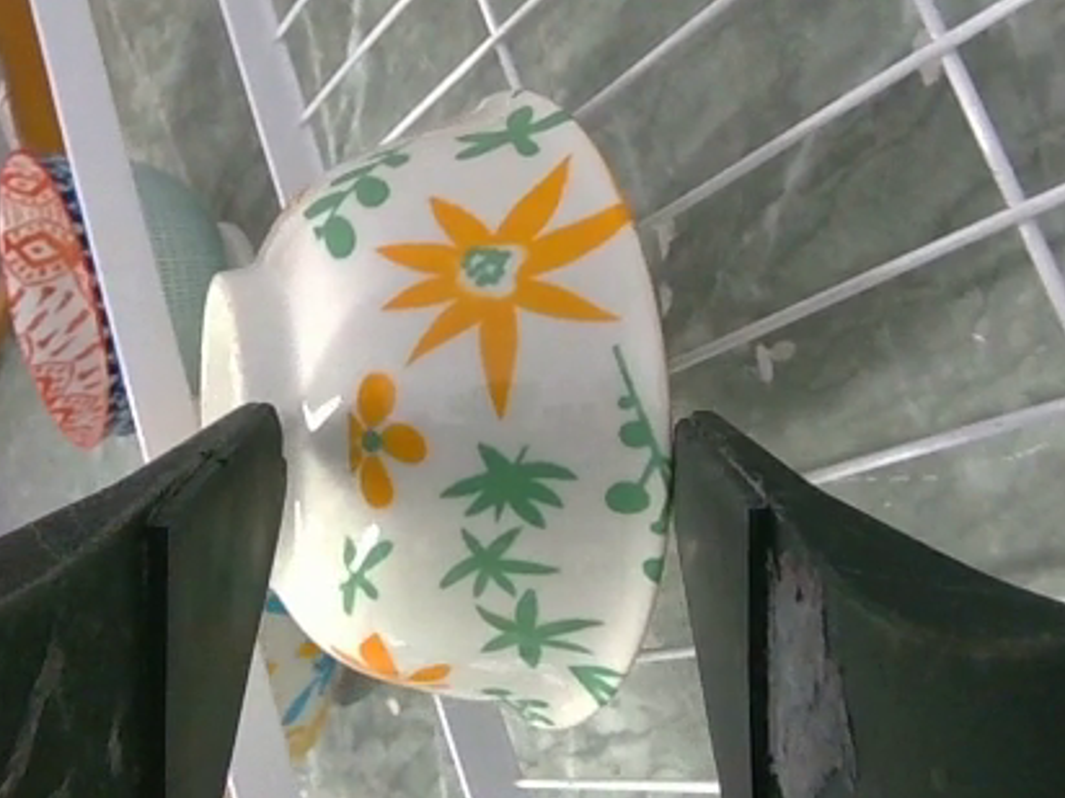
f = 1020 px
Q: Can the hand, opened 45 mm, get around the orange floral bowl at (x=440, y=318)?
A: No.
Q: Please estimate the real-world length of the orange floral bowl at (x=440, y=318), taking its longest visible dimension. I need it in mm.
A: 95 mm.
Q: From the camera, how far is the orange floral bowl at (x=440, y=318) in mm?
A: 144 mm.
